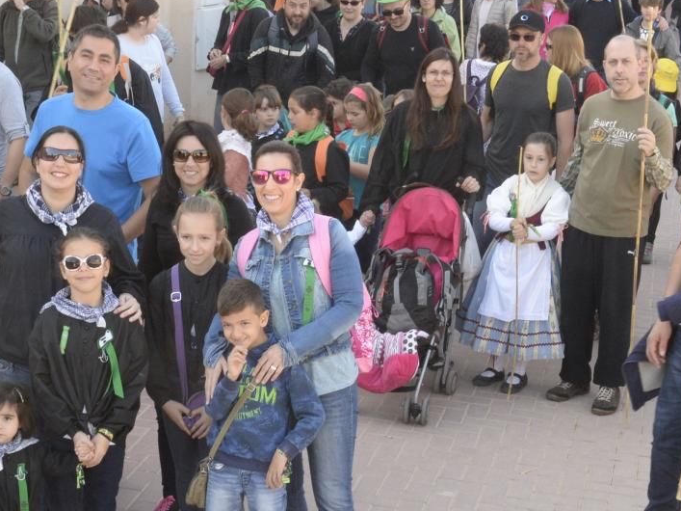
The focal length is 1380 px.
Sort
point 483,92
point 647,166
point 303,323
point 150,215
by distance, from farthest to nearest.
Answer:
point 483,92
point 647,166
point 150,215
point 303,323

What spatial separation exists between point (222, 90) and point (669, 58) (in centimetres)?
398

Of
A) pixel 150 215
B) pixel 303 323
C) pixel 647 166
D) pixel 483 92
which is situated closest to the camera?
pixel 303 323

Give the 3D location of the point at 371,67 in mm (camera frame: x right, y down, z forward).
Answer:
(250, -1531, 11365)

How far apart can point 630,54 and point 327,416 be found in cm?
324

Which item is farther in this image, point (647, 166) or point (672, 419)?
point (647, 166)

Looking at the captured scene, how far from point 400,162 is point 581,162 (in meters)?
1.01

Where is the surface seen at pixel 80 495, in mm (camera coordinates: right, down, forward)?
(-1014, 933, 5317)

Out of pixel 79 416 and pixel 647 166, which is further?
pixel 647 166

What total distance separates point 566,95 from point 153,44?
3.71 meters

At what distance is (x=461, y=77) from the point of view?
10.1 meters

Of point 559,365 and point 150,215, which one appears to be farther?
point 559,365

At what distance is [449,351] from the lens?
7.83 metres

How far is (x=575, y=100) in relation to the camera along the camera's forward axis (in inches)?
348

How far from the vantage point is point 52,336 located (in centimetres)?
510

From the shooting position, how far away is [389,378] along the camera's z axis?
7200 millimetres

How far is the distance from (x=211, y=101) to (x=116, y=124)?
847 centimetres

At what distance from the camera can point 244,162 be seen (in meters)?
7.44

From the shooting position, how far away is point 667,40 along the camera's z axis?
12916 mm

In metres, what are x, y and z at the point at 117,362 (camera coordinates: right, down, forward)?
(-0.84, 0.40, 5.17)

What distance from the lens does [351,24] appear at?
39.7ft

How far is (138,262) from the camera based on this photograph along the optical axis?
613cm

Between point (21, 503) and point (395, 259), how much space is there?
3088 millimetres
